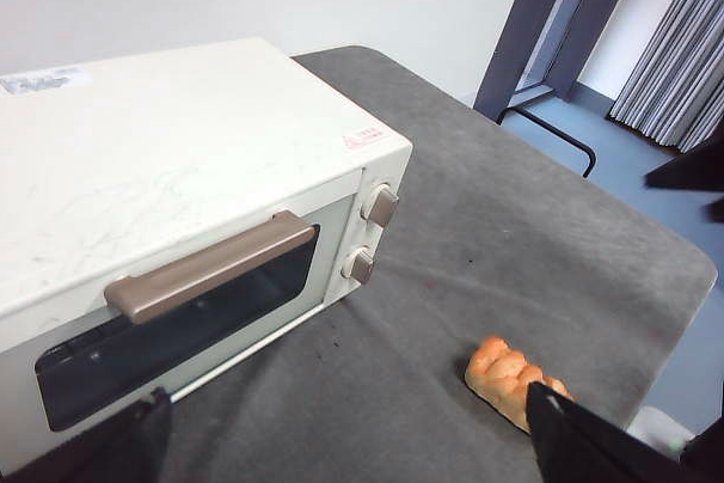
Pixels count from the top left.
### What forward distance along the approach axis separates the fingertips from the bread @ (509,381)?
approx. 34.2 centimeters

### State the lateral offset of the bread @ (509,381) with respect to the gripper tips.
15.0 centimeters to the right

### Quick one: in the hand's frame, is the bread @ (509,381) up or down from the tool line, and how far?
20.9 centimeters down

